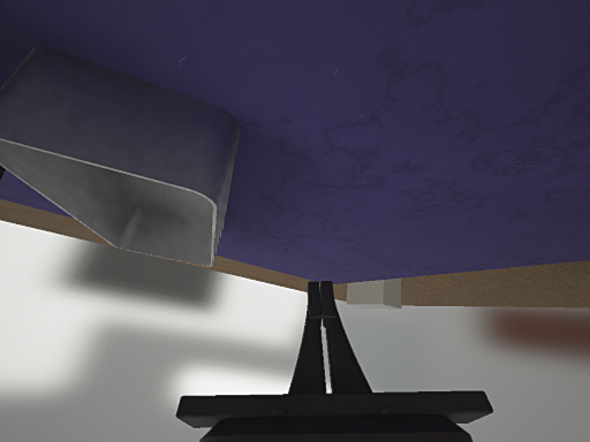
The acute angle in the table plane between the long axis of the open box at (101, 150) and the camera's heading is 14°.
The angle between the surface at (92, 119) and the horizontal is 90°.
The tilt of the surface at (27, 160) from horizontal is 90°.
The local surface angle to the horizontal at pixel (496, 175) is 0°.
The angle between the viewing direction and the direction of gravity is 67°.
